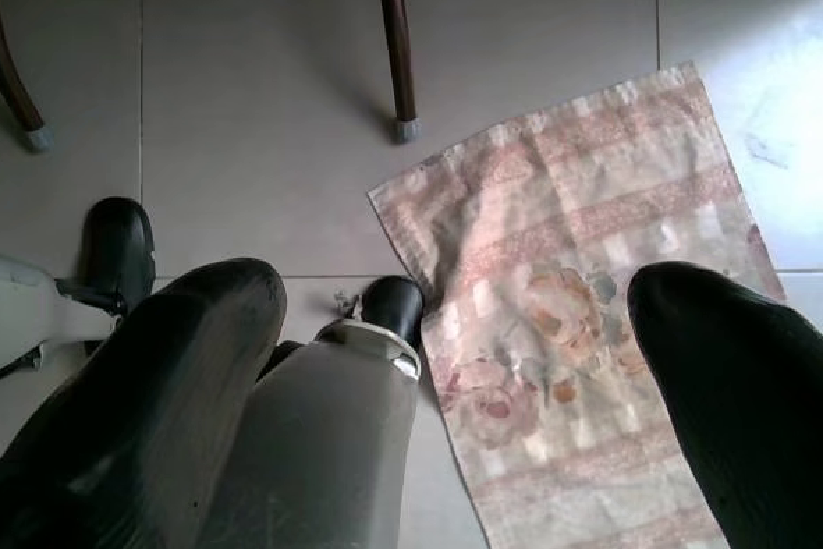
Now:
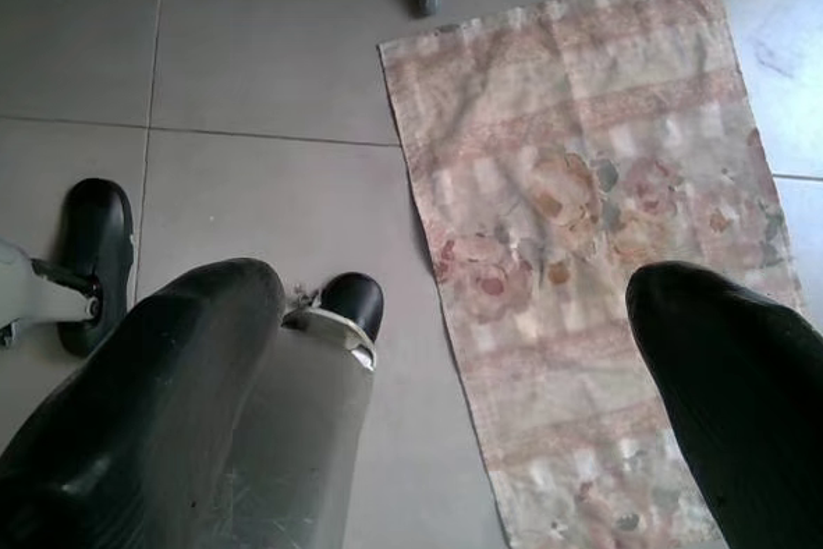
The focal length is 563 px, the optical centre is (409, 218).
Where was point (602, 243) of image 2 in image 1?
[606, 357]
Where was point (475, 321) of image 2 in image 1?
[483, 446]
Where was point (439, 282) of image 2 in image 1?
[444, 411]
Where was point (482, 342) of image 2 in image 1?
[492, 467]
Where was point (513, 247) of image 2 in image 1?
[515, 368]
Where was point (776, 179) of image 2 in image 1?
[781, 274]
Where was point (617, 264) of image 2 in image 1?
[623, 376]
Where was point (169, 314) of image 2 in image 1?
on the gripper
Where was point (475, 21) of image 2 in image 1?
[458, 147]
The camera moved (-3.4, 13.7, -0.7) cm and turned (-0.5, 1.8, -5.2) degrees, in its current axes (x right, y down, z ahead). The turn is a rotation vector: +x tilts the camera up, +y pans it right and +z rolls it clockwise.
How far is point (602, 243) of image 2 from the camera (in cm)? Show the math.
In image 1: (606, 357)
Lens distortion: small
With the camera's turn undone = (606, 357) rotated by (0.5, -1.8, 5.2) degrees = (573, 367)
Parallax in y = 367 - 243 = 124 px
Pixels from centre = 367 - 218 = 149 px
Depth = (focal length * move down - pixels from centre * move ahead) / parallax = (563 * 13.7 - 149 * (-0.7)) / 124 = (7713.1 - (-104.3)) / 124 = 7817.4 / 124 = 63.0 cm
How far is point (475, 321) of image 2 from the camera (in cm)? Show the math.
In image 1: (483, 446)
Lens distortion: small
With the camera's turn undone = (483, 446) rotated by (0.5, -1.8, 5.2) degrees = (444, 445)
Parallax in y = 445 - 321 = 124 px
Pixels from centre = 445 - 218 = 227 px
Depth = (focal length * move down - pixels from centre * move ahead) / parallax = (563 * 13.7 - 227 * (-0.7)) / 124 = (7713.1 - (-158.9)) / 124 = 7872 / 124 = 63.5 cm
